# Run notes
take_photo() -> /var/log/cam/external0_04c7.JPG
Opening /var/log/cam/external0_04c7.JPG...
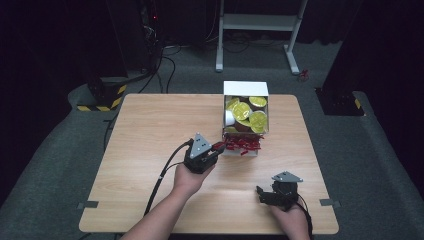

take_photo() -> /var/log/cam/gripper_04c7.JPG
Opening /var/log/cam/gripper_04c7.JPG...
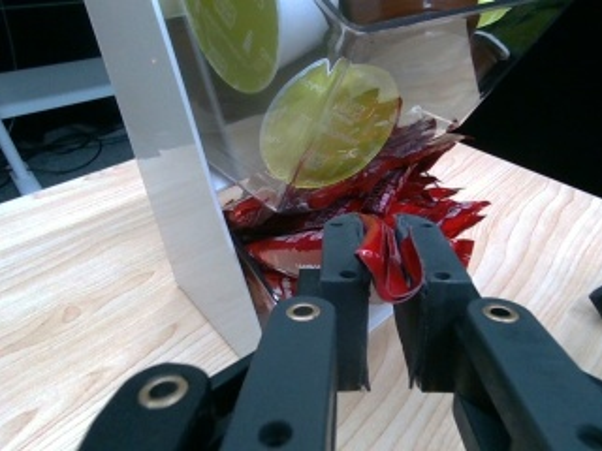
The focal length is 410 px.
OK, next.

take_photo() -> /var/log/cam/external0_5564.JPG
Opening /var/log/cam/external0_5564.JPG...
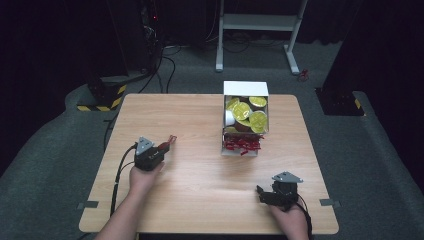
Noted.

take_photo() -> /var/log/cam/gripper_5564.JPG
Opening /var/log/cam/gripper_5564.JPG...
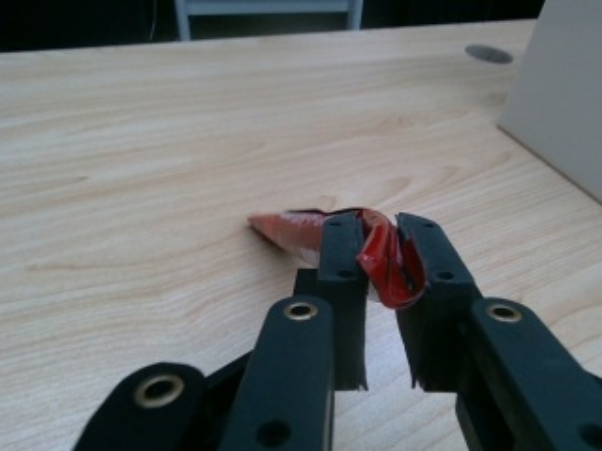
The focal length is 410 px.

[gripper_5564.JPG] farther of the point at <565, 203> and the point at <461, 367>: point at <565, 203>
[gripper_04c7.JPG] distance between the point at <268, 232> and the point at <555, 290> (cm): 23.0
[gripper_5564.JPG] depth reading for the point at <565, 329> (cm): 16.5
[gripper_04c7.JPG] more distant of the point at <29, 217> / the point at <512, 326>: point at <29, 217>
